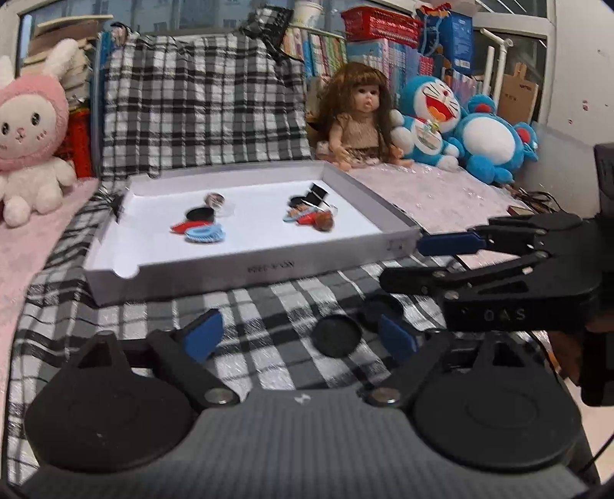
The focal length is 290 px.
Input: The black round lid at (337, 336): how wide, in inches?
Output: 1.3 in
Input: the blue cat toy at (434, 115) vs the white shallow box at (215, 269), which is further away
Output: the blue cat toy
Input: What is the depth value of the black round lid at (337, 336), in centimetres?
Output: 18.0 cm
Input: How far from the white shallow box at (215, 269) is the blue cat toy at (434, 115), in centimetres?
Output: 61.8 cm
